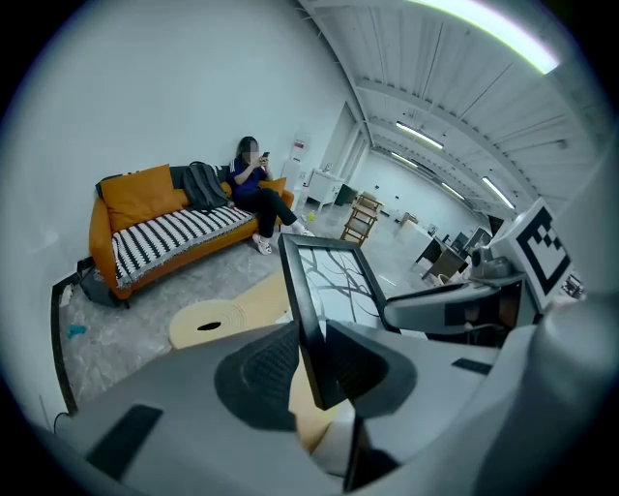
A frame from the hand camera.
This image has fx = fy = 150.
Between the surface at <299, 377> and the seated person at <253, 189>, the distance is 1.406m.
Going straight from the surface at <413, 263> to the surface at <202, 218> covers 3.569m.
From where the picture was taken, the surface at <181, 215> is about 0.825m away.
